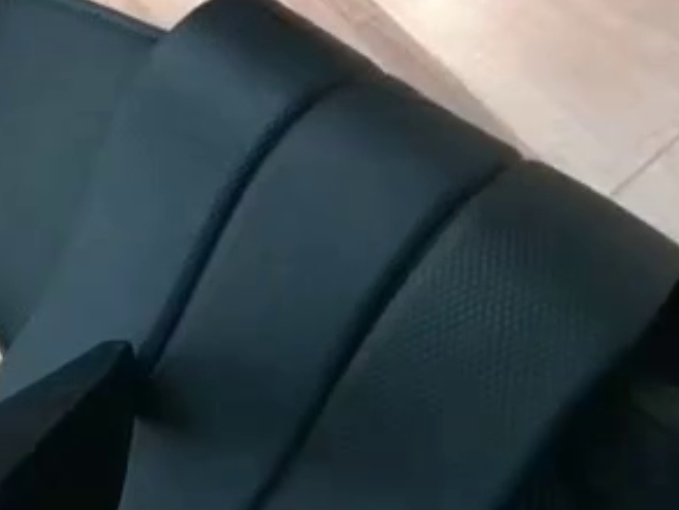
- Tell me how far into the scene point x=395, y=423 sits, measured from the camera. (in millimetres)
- It's 95 millimetres away.
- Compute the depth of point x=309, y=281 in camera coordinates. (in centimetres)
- It's roughly 10.2 centimetres from the lens.
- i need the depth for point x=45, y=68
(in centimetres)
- Its depth is about 18.9 centimetres.
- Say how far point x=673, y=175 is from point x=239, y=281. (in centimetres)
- Around 8.0 centimetres.
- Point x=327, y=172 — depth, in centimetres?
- Maybe 10.4 centimetres.
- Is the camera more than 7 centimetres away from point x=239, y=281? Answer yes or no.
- yes
